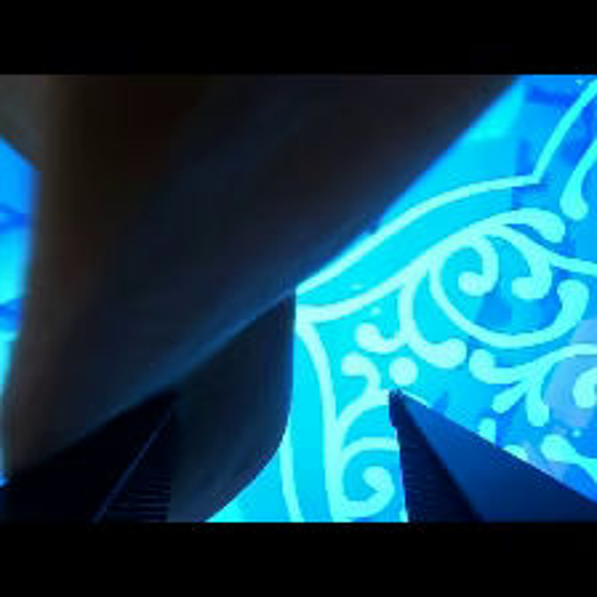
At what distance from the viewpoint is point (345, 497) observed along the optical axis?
0.301 m

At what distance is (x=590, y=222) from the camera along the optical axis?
29.9 cm

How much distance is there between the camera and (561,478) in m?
0.300

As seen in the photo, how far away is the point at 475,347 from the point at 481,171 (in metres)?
0.083

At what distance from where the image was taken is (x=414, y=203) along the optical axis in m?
0.303

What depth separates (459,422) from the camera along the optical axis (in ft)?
0.988

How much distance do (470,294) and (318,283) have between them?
2.83 inches

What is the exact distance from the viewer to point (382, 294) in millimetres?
303

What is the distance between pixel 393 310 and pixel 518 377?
67 mm

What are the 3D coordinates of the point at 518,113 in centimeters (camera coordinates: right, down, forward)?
(11.2, -9.2, 29.9)

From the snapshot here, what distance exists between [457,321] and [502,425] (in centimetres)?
5.3

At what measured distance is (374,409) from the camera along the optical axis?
0.990 ft

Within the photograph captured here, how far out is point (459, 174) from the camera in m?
0.302

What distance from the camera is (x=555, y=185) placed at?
0.300 meters

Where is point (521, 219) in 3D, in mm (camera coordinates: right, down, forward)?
(114, -42, 301)

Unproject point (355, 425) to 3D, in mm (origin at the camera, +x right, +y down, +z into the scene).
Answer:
(36, 55, 302)

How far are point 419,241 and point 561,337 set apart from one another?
0.080 metres
